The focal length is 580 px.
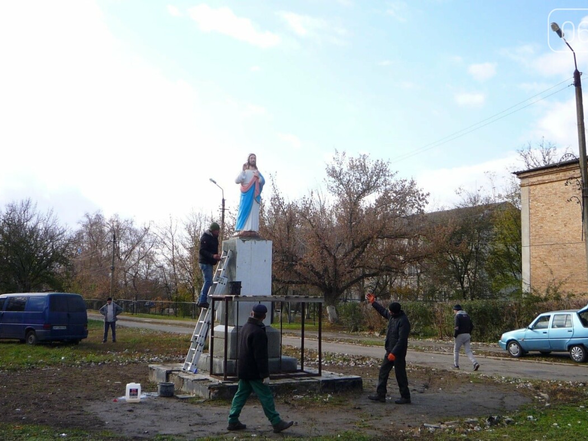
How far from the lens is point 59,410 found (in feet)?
30.5

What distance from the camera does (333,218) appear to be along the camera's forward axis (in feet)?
119

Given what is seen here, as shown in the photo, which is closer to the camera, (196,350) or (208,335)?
(196,350)

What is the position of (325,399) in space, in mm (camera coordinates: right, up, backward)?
(559, -3135, -10201)

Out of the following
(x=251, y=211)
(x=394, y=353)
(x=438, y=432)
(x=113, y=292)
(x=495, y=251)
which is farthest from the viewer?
(x=113, y=292)

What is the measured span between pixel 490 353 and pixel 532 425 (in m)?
13.2

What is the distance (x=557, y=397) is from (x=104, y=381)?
360 inches

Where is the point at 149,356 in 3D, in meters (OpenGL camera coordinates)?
(-4.42, -4.18, -18.01)

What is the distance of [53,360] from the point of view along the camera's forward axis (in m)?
16.4

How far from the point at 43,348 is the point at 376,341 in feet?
45.3

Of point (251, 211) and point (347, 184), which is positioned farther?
point (347, 184)

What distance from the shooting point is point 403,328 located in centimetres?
1003

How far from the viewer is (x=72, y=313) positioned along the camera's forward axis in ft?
70.4

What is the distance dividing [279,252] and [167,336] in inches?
418

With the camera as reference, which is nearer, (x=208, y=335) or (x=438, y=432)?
(x=438, y=432)

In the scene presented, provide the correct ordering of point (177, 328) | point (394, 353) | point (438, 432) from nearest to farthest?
point (438, 432), point (394, 353), point (177, 328)

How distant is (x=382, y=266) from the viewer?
3542 cm

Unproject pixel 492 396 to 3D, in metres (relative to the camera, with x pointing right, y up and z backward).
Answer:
(3.73, -3.32, -10.93)

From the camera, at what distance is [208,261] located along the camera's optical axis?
1236 cm

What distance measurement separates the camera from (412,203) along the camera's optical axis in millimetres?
38121

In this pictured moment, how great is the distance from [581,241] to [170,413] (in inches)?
1110

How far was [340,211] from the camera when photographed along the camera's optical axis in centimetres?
3601

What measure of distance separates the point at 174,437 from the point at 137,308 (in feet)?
169
